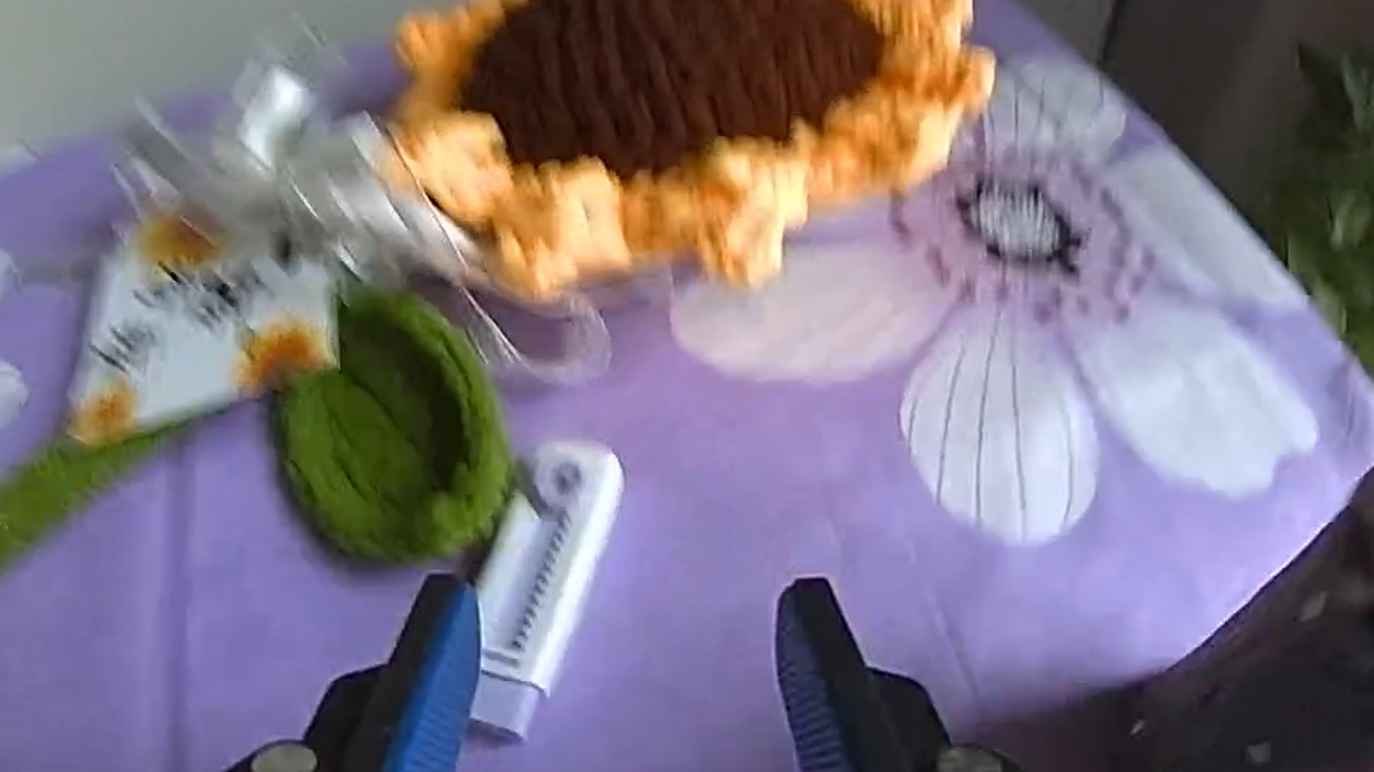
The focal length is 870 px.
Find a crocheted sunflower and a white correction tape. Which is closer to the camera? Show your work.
Crocheted sunflower: at (693, 95), depth ≈ 23.3 cm
White correction tape: at (551, 578), depth ≈ 20.3 cm
Compare the depths: 20.3 < 23.3
Closer: white correction tape
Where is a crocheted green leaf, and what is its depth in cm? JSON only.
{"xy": [395, 450], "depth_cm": 22.7}
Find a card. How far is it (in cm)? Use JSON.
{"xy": [196, 337], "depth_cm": 23.3}
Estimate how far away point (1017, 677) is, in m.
0.194
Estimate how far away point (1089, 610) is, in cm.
20.3
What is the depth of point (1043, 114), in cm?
33.7
